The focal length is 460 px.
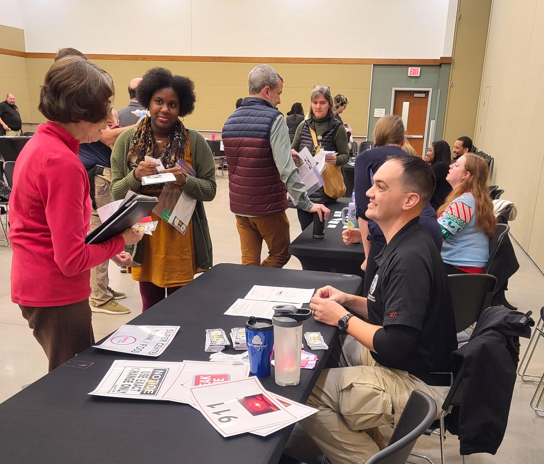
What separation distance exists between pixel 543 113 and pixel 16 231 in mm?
5408

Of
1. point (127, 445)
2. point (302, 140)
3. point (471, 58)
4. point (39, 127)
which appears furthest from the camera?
point (471, 58)

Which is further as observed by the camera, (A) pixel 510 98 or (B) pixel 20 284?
(A) pixel 510 98

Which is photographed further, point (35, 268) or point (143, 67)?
point (143, 67)

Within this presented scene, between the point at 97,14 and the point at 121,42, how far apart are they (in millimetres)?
985

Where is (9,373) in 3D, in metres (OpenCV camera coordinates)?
(-1.55, 0.84, 2.68)

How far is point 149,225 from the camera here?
182 cm

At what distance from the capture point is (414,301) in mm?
1444

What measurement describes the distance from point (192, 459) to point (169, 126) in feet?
5.78

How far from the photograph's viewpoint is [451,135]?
11.5 meters

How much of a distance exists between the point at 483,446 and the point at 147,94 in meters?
2.07

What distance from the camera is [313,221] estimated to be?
2944 millimetres

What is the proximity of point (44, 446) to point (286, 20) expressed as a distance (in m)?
12.4

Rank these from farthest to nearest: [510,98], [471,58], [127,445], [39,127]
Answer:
[471,58] > [510,98] > [39,127] > [127,445]

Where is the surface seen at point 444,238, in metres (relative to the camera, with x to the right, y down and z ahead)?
(1.10, 0.04, 2.91)

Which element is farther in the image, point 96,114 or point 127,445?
point 96,114

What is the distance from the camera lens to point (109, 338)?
1480 millimetres

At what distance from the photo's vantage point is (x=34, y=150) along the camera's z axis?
54.0 inches

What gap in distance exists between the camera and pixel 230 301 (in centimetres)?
181

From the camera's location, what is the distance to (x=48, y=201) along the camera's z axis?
1.35 metres

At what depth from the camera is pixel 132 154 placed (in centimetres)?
232

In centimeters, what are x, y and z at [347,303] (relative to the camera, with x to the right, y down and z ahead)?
(31, 29, 183)

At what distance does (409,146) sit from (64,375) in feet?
8.84
